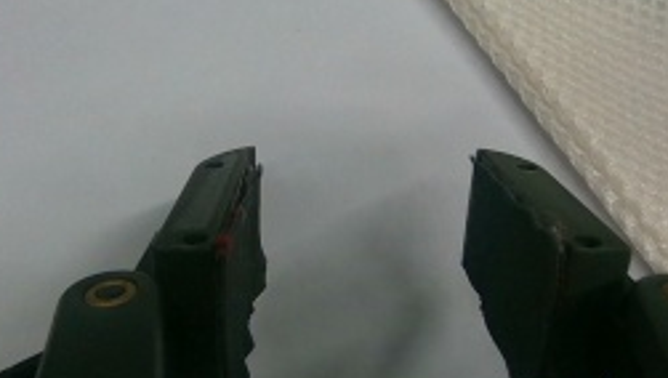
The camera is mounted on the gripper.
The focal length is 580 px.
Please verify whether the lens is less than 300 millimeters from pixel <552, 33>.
Yep.

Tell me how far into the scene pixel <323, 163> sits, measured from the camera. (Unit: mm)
Around 133 millimeters.

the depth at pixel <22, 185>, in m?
Around 0.124 meters.

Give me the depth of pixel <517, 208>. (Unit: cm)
Around 8.3 centimeters.

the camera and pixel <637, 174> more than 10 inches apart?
Nope.

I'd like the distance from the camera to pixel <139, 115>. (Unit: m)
Around 0.135 meters.

